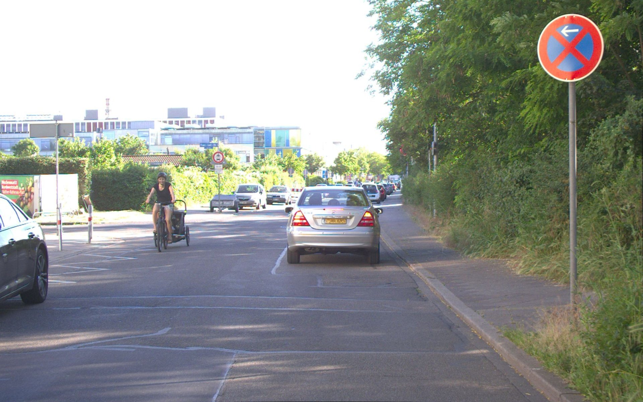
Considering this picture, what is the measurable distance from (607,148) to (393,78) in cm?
1031

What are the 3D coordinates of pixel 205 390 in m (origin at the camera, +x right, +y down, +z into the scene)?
(-0.83, 1.40, 8.38)

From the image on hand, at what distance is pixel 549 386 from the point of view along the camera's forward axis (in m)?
8.49

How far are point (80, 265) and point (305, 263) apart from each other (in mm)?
4474

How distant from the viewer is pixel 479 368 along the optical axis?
376 inches

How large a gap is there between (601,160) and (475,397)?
9651 mm

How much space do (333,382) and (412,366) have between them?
1.03m

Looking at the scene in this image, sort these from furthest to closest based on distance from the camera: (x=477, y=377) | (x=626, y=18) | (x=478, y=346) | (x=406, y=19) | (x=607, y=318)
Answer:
(x=406, y=19) > (x=626, y=18) > (x=478, y=346) > (x=477, y=377) > (x=607, y=318)

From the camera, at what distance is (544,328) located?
38.3 feet

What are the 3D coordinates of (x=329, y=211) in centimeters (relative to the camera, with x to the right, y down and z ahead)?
(17, 25, 1979)

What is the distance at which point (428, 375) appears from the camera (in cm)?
921

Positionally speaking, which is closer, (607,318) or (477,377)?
(607,318)

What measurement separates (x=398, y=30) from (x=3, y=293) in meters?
18.5

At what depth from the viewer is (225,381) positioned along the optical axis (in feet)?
29.2

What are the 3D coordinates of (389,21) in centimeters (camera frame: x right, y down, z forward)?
(207, -511, 3376)

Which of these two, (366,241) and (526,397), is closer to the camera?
(526,397)

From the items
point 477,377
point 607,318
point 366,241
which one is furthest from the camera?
point 366,241

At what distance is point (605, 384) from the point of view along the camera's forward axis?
7970mm

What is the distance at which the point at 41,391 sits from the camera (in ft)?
26.9

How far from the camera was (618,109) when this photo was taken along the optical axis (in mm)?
18429

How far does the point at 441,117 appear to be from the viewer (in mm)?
31226

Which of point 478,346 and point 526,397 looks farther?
point 478,346

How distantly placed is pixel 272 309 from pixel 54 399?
575cm
